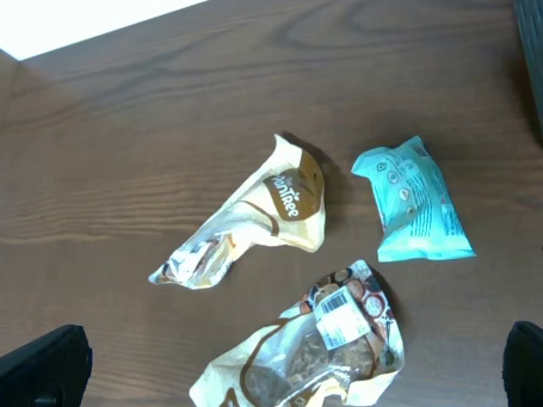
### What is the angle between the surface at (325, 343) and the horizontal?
about 25 deg

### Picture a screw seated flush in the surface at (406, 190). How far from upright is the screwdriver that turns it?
about 35 deg

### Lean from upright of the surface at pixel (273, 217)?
about 62 deg

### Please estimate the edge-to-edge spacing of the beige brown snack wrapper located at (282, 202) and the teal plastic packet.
about 3.0 cm

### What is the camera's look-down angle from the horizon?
about 62 deg

